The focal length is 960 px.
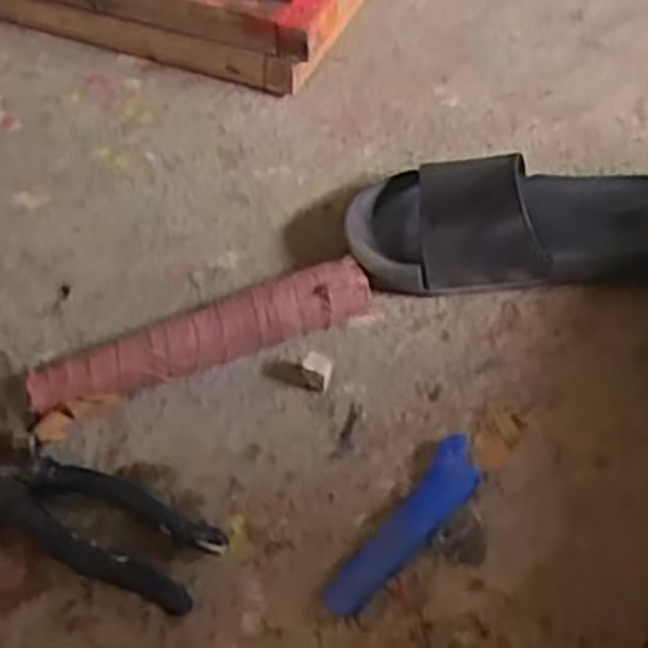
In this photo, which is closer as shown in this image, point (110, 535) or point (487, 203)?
point (110, 535)

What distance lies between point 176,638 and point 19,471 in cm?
13.8

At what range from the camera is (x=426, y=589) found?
553 millimetres

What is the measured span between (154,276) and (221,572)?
231mm

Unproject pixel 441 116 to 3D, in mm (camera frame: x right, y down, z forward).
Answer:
(100, -176, 807)

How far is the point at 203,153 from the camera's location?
77.3 cm

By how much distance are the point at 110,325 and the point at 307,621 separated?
0.810 feet

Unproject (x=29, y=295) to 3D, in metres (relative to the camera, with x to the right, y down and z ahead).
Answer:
(-0.206, -0.020, 0.671)

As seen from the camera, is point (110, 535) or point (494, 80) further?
point (494, 80)

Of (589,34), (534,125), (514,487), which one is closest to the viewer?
(514,487)

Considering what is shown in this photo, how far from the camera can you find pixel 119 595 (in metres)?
0.55

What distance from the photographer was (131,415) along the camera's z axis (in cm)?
62.3

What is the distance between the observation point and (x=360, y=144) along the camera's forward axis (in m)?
0.79

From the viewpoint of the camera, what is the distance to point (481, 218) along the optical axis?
65.9 cm

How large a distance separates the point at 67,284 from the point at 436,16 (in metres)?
0.44

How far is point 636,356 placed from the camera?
0.66 m

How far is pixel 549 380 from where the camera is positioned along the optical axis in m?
0.65

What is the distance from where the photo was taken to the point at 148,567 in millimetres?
543

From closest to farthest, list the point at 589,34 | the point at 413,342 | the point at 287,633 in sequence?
the point at 287,633
the point at 413,342
the point at 589,34

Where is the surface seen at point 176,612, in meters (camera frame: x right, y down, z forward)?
(-0.080, 0.155, 0.535)

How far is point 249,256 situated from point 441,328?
0.15 metres

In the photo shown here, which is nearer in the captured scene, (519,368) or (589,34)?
(519,368)

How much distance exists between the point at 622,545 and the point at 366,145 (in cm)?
37.1
